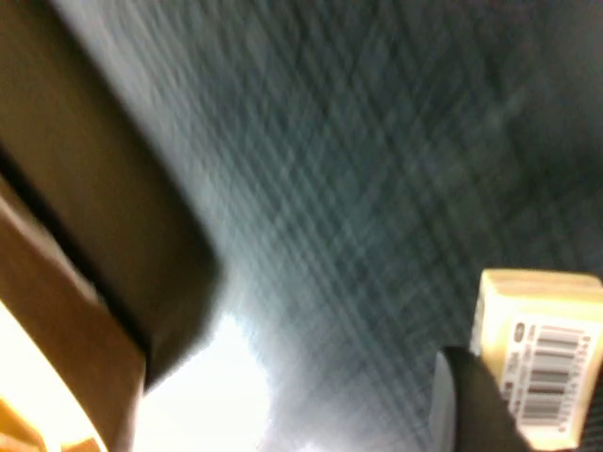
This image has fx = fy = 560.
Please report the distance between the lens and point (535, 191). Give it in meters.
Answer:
0.146 m
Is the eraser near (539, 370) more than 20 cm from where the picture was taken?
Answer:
no
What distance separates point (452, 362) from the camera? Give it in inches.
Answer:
4.1 in
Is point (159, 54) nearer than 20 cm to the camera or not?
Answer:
yes
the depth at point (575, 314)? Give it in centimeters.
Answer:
11.0 cm
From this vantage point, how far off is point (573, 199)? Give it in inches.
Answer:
5.7 in
